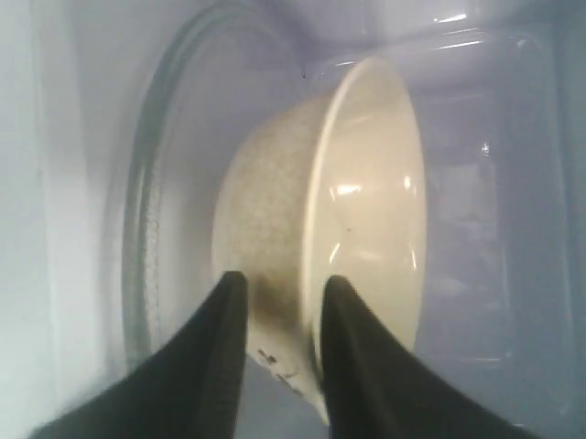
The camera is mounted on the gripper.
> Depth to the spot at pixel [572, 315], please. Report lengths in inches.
11.9 inches
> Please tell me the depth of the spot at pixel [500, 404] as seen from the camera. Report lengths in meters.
0.324 meters
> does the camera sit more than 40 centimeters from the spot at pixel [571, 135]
no
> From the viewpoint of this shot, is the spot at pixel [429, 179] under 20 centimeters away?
no
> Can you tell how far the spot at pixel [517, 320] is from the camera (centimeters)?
31.9 centimeters
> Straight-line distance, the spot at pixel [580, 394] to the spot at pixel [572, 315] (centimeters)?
5.2 centimeters
